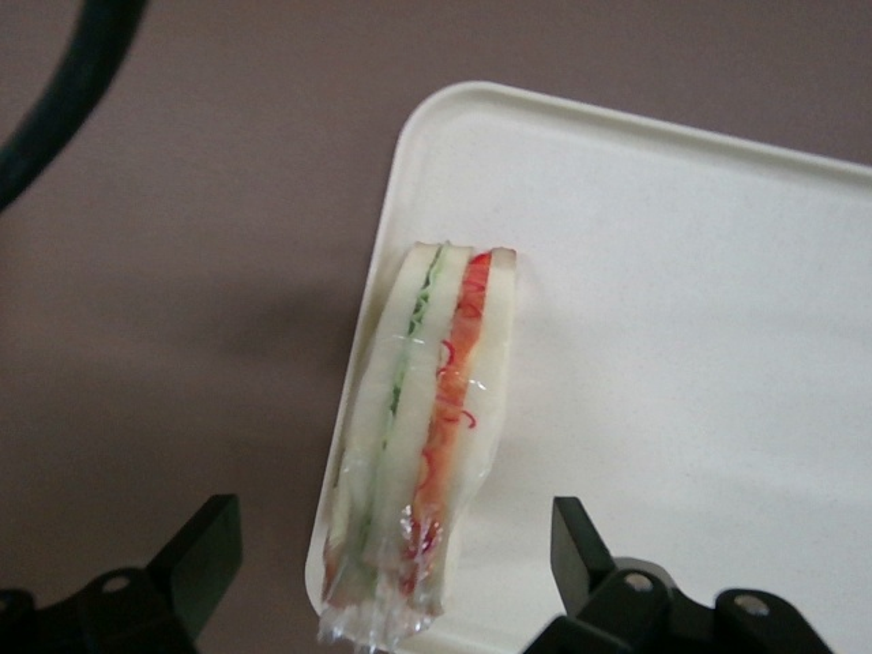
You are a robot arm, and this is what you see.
Looking down the gripper's axis, the fingertips are behind the tray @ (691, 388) by 7.7 cm.
To line the gripper up with the tray, it should move 12.6 cm to the right and 1.5 cm up.
